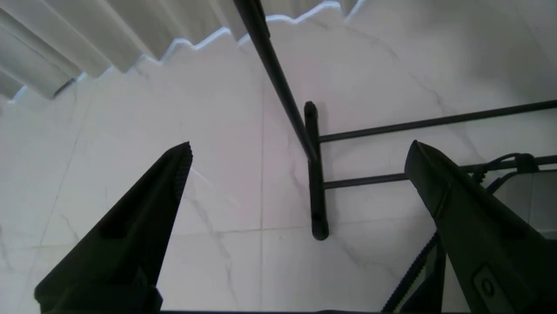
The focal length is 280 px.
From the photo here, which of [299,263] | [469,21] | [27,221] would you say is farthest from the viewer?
[27,221]

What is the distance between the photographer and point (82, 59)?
1160 millimetres

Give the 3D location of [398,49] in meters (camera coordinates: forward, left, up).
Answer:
(0.888, -0.382, 0.344)

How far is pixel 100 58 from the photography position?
1.178 m

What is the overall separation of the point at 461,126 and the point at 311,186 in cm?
42.0

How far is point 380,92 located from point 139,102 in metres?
0.890

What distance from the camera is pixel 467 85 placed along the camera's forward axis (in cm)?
77.3

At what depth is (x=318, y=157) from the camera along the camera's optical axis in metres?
0.784

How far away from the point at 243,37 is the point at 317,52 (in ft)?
0.976

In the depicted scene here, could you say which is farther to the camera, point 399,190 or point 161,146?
point 161,146

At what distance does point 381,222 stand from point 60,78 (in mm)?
1437

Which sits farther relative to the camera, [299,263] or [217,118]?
[217,118]

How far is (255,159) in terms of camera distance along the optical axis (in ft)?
2.830

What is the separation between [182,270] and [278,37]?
2.773ft

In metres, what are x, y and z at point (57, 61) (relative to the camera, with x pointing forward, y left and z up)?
(1.182, 0.931, 0.411)

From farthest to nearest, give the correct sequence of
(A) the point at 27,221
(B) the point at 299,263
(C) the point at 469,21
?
(A) the point at 27,221 → (C) the point at 469,21 → (B) the point at 299,263

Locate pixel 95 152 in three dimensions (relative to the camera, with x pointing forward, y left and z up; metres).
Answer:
(1.062, 0.688, 0.024)

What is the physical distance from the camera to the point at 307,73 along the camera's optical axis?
0.943 m

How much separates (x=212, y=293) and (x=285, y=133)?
487 millimetres

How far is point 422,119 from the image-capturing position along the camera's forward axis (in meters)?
0.770

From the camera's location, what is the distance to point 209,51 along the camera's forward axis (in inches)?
43.83

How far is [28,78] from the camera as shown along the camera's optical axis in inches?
46.73

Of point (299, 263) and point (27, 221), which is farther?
point (27, 221)
